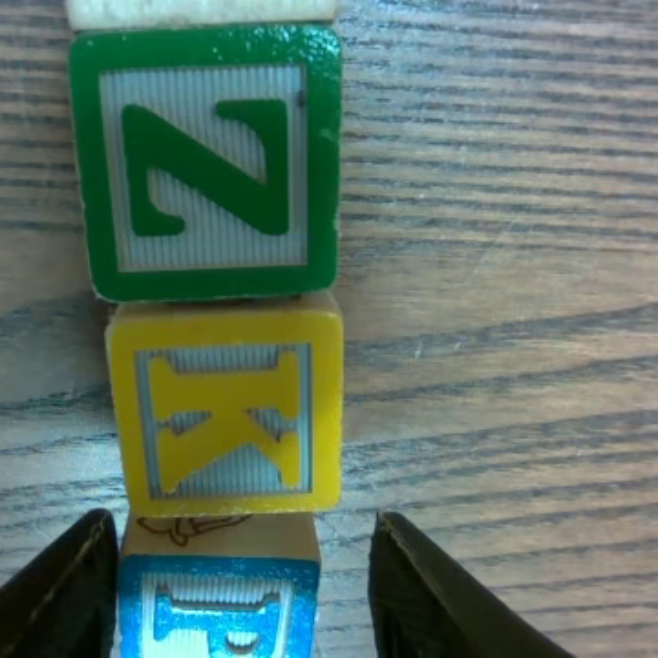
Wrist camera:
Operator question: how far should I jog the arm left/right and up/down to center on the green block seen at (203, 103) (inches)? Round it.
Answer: 0 inches left / 3 inches up.
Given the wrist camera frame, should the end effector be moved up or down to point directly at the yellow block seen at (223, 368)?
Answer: Up.
